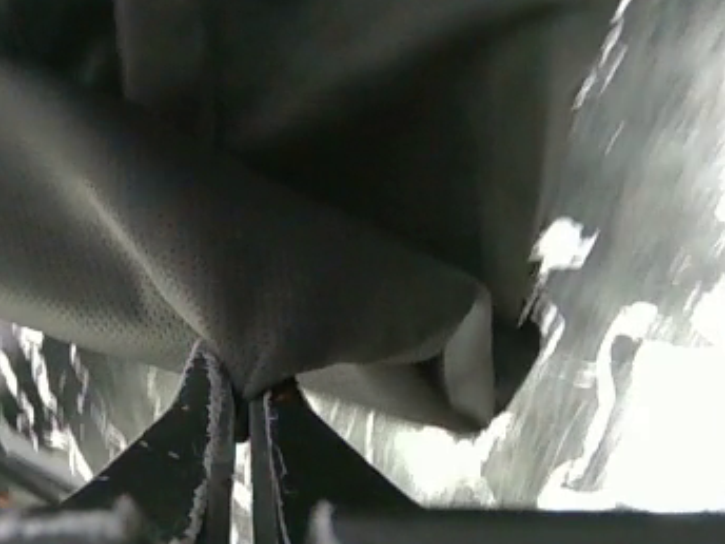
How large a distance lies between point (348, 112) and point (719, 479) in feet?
0.501

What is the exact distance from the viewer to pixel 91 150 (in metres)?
0.157

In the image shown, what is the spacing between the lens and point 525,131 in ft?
0.705

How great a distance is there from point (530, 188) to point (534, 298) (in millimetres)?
39

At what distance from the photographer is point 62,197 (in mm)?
158

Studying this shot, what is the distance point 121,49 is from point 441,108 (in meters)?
0.105

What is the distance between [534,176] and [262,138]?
0.256 ft

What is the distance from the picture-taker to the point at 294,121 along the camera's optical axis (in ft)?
0.772

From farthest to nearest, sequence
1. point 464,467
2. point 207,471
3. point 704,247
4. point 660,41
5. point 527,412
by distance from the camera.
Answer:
1. point 464,467
2. point 527,412
3. point 704,247
4. point 660,41
5. point 207,471

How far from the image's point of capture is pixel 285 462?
8.9 centimetres

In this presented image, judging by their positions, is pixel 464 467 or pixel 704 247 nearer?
pixel 704 247

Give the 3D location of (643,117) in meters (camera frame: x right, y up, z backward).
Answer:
(0.065, 0.036, -0.202)

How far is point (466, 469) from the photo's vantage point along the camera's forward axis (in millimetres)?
314

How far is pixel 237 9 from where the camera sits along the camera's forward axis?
0.740 ft

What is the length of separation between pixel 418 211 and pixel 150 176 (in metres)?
0.106

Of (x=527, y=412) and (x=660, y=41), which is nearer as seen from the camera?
(x=660, y=41)

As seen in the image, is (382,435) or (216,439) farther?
(382,435)

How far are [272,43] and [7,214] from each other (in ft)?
0.312

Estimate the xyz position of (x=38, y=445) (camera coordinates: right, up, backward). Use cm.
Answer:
(-21.2, -11.5, -52.2)

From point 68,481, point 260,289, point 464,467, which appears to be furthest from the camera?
point 68,481

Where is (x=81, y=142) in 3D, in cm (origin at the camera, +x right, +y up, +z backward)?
(-5.6, 2.6, -15.9)

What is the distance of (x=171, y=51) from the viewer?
0.789ft

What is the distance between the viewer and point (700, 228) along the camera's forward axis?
21.2 centimetres
